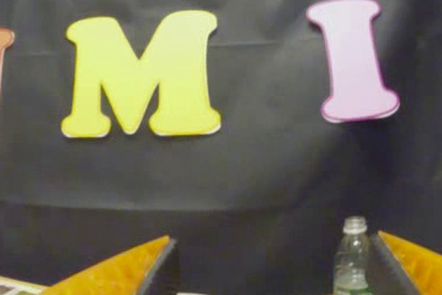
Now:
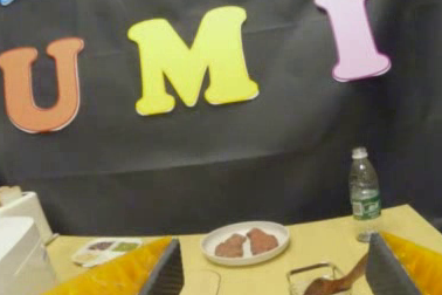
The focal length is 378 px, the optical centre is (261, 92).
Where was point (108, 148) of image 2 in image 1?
[25, 171]
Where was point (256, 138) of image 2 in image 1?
[210, 186]
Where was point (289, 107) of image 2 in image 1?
[258, 149]
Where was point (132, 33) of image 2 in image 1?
[72, 31]
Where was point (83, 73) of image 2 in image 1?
[8, 73]
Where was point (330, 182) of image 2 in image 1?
[303, 252]
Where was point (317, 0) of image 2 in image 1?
[310, 14]
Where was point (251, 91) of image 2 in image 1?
[211, 124]
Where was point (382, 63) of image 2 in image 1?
[389, 102]
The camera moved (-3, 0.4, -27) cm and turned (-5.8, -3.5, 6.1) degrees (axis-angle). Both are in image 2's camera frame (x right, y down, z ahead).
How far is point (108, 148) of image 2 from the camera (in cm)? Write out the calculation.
Same point in image 1: (25, 171)
Lens distortion: too large to triangulate
Depth by eye ≈ 103.0 cm
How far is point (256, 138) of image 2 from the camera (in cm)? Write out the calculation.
Same point in image 1: (210, 186)
Lens distortion: too large to triangulate
Depth by eye ≈ 106.5 cm
